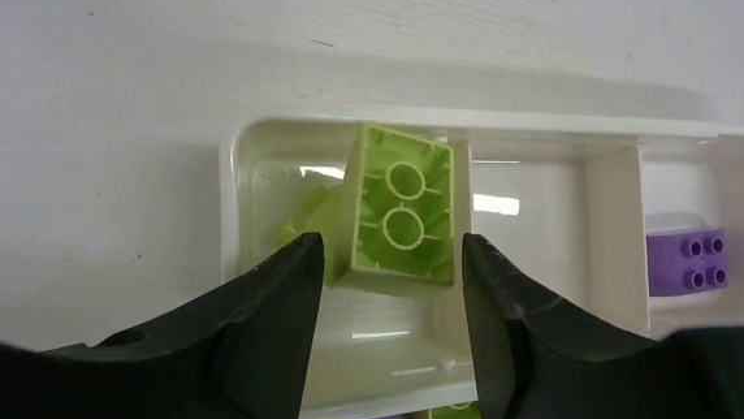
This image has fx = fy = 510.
If a cloth were dragged sideways across the view toward the right, which would be the final one it met, the purple lego at x=687, y=254 or the lime lego at x=401, y=208? -> the purple lego
Under the convention that brightness falls off with distance from the lens in a depth image, which object shows up more dimly, the lime lego at x=401, y=208 or the purple lego at x=687, y=254? -> the purple lego
To push the white three-compartment tray at x=520, y=120 aside, should the gripper travel along the right or left part of the frame? -> right
Is the purple lego at x=687, y=254 in the direction the gripper goes when it moves right in the camera image? -> yes
